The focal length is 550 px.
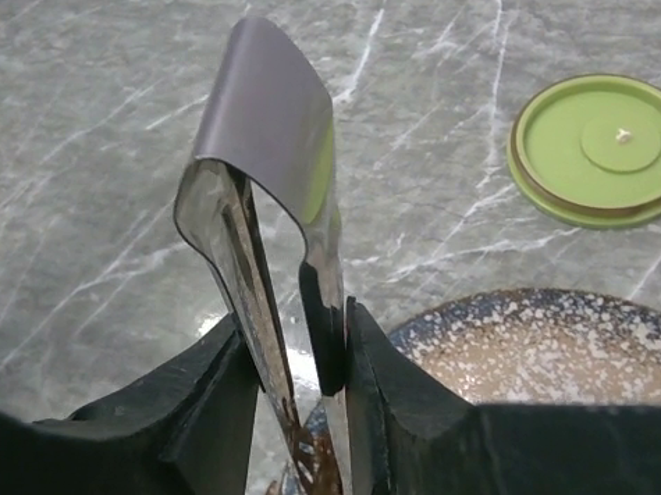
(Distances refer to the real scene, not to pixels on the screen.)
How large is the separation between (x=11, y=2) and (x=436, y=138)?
52.9 cm

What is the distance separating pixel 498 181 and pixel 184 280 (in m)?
0.23

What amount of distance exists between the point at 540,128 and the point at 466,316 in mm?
146

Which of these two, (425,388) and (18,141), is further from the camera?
(18,141)

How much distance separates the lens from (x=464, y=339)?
31.6 cm

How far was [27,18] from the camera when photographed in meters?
0.59

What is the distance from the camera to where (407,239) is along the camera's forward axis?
1.204ft

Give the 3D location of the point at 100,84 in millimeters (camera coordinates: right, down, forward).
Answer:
(-217, -155, 510)

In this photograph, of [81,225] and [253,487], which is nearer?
[253,487]

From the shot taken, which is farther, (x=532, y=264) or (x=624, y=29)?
(x=624, y=29)

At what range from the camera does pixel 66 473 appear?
0.04 metres

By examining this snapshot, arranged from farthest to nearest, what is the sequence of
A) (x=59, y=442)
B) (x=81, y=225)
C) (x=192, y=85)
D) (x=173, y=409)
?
(x=192, y=85) → (x=81, y=225) → (x=173, y=409) → (x=59, y=442)

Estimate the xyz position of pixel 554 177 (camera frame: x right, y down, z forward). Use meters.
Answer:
(0.143, -0.045, 0.351)

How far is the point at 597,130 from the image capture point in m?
0.36

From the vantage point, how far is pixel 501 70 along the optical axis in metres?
0.41

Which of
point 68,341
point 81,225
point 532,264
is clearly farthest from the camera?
point 81,225

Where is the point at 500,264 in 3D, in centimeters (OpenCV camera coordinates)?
(10.6, 1.1, 34.5)

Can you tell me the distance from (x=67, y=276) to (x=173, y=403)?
38.3 centimetres

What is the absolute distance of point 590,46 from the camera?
15.95 inches

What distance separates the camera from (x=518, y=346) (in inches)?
12.21

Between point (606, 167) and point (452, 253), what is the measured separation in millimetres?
109

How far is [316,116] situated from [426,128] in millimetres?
308

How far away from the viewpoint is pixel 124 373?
36.9cm
